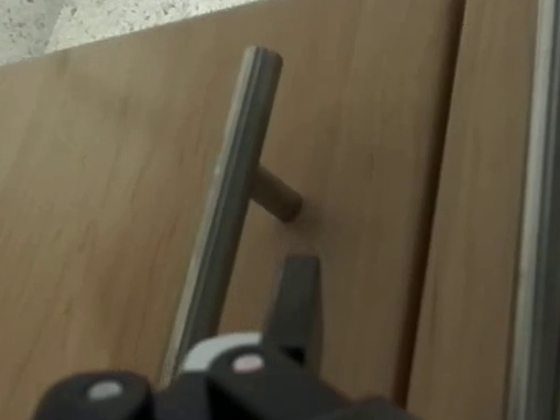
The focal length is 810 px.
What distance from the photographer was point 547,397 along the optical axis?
0.14 meters

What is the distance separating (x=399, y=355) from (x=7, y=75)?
253 mm

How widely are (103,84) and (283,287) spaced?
0.21 meters

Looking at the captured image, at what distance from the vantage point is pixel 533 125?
0.17 meters

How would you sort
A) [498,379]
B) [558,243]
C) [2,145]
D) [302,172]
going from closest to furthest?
[558,243], [498,379], [302,172], [2,145]

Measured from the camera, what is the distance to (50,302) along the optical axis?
0.959 ft

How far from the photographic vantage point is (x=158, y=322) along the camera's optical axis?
0.840ft

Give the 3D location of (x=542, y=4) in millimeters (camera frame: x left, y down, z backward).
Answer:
(-61, -48, -181)

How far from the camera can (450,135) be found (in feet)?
0.72

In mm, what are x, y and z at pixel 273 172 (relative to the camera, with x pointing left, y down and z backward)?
(2, -12, -255)

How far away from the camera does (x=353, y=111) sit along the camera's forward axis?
246 millimetres

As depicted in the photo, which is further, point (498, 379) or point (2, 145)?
point (2, 145)

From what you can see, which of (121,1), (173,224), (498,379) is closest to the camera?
(498,379)

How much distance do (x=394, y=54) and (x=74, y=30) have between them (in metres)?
0.78

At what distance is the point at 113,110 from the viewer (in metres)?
0.32

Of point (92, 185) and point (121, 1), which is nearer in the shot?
point (92, 185)

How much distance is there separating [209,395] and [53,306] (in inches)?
7.45

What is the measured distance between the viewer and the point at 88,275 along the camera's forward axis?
0.941 feet

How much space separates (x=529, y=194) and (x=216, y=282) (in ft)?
0.28

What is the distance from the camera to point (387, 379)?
0.20 meters

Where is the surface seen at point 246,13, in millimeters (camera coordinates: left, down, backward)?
(11, -71, -298)

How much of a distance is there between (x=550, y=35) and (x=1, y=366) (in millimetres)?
215

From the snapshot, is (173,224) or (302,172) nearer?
(302,172)
